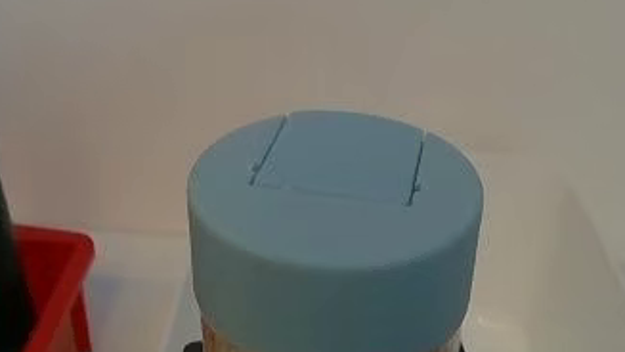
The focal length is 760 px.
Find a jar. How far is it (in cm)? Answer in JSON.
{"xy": [335, 222], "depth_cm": 10.5}
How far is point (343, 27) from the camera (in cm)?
45.2
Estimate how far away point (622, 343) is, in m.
0.325
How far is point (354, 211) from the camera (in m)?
0.108
